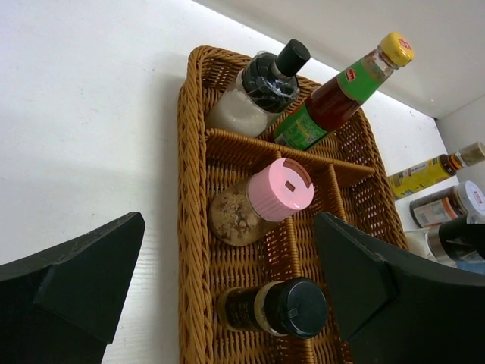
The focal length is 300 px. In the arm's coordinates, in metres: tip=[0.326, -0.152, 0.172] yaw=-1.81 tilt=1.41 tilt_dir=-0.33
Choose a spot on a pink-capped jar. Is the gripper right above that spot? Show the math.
Pink-capped jar: pixel (250, 208)
Spot straight below the gripper: (145, 277)
Error right in the picture: about 0.062 m
Error up in the picture: about 0.051 m
Picture right, in the arm's axes = (cos(yaw), sin(yaw)) = (cos(-1.81), sin(-1.81)) = (-0.237, -0.972)
Picture up, in the arm's axes = (-sin(yaw), cos(yaw)) = (0.972, -0.237)
Move = error right * picture right + error up * picture up = 0.062 * (-0.237, -0.972) + 0.051 * (0.972, -0.237) = (0.035, -0.072) m
Goal = tip + move = (0.326, -0.152) + (0.035, -0.072) = (0.361, -0.224) m
Distance to move = sqrt(0.035^2 + (-0.072)^2) = 0.080 m
Lined up (within 0.02 m)? 0.080 >= 0.02, so no
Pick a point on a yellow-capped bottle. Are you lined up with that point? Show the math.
Yellow-capped bottle: pixel (330, 105)
Spot straight below the gripper: (145, 277)
Error right in the picture: about 0.143 m
Error up in the picture: about 0.175 m
Picture right, in the arm's axes = (cos(yaw), sin(yaw)) = (cos(-1.81), sin(-1.81)) = (-0.237, -0.972)
Picture up, in the arm's axes = (-sin(yaw), cos(yaw)) = (0.972, -0.237)
Move = error right * picture right + error up * picture up = 0.143 * (-0.237, -0.972) + 0.175 * (0.972, -0.237) = (0.136, -0.180) m
Goal = tip + move = (0.326, -0.152) + (0.136, -0.180) = (0.462, -0.332) m
Distance to move = sqrt(0.136^2 + (-0.180)^2) = 0.226 m
Lined up (within 0.02 m)? 0.226 >= 0.02, so no
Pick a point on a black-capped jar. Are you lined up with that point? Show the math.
Black-capped jar: pixel (290, 307)
Spot straight below the gripper: (145, 277)
Error right in the picture: about 0.071 m
Error up in the picture: about -0.033 m
Picture right, in the arm's axes = (cos(yaw), sin(yaw)) = (cos(-1.81), sin(-1.81)) = (-0.237, -0.972)
Picture up, in the arm's axes = (-sin(yaw), cos(yaw)) = (0.972, -0.237)
Move = error right * picture right + error up * picture up = 0.071 * (-0.237, -0.972) + (-0.033) * (0.972, -0.237) = (-0.049, -0.061) m
Goal = tip + move = (0.326, -0.152) + (-0.049, -0.061) = (0.277, -0.213) m
Distance to move = sqrt((-0.049)^2 + (-0.061)^2) = 0.078 m
Lined up (within 0.02 m)? 0.078 >= 0.02, so no
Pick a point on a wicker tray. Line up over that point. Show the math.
Wicker tray: pixel (216, 157)
Spot straight below the gripper: (145, 277)
Error right in the picture: about 0.054 m
Error up in the picture: about 0.137 m
Picture right, in the arm's axes = (cos(yaw), sin(yaw)) = (cos(-1.81), sin(-1.81)) = (-0.237, -0.972)
Picture up, in the arm's axes = (-sin(yaw), cos(yaw)) = (0.972, -0.237)
Move = error right * picture right + error up * picture up = 0.054 * (-0.237, -0.972) + 0.137 * (0.972, -0.237) = (0.120, -0.085) m
Goal = tip + move = (0.326, -0.152) + (0.120, -0.085) = (0.446, -0.237) m
Distance to move = sqrt(0.120^2 + (-0.085)^2) = 0.147 m
Already lined up (within 0.02 m)? 0.147 >= 0.02, so no
